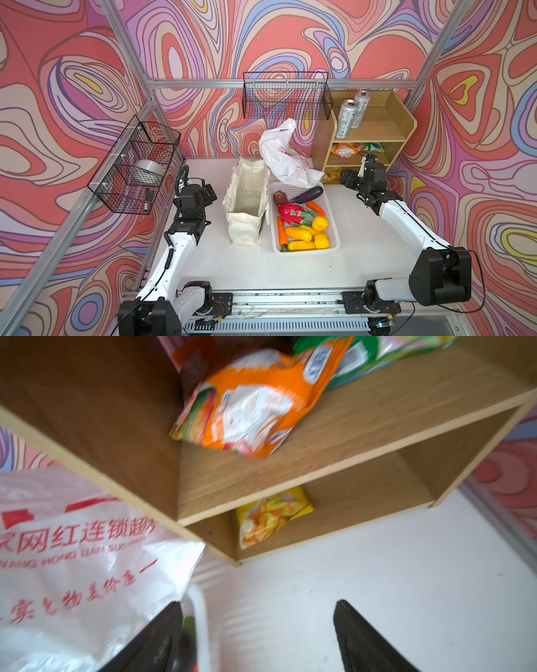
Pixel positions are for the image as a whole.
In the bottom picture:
To grab the yellow snack packet near (x=273, y=520), do I steer left or right?
right
Is the orange snack packet near (x=249, y=409) still farther away than 74 mm along the line the tool tip is pointing? Return a boolean.
true
Going 100 mm along the direction the fingers point: short of the yellow snack packet near (x=273, y=520) still? Return a boolean.
true
From the hand camera, give the orange snack packet near (x=249, y=409)'s vertical offset from the gripper centerline. Measure in mm.
82 mm up
Work out how far left or right the orange snack packet near (x=249, y=409) is from the claw. Measure in mm.
5 mm left
